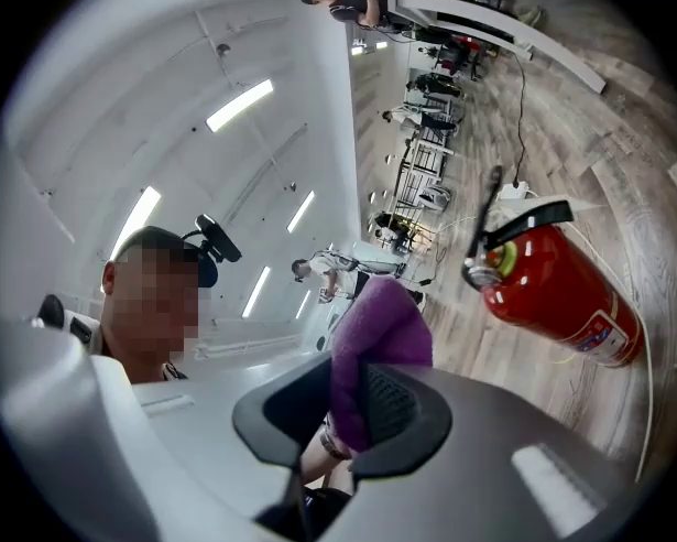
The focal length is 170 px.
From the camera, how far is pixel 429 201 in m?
2.064

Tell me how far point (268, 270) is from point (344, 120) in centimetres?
364.4

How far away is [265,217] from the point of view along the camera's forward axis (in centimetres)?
382.1

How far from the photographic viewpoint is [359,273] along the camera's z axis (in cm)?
172.1

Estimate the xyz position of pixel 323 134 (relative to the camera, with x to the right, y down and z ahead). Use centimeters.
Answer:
(-40.7, -329.8, 339.8)

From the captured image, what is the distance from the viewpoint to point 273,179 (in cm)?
347.6

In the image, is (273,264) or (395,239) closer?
(395,239)

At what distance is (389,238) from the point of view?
4.131 metres

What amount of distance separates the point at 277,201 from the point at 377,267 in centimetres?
342.1

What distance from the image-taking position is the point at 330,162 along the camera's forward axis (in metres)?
4.156

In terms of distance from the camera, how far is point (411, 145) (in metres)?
2.602

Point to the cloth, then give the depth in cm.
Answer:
(377, 336), 9.4 cm

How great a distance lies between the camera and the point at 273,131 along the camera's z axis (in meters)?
2.645

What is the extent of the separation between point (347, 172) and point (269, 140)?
2312 millimetres

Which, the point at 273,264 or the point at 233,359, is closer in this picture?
the point at 233,359

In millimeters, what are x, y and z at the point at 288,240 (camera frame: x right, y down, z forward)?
(-1541, -940, 5055)

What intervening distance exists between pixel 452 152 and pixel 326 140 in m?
2.902
